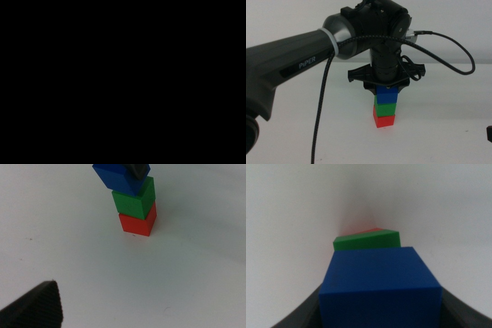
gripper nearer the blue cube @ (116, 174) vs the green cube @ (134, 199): the blue cube
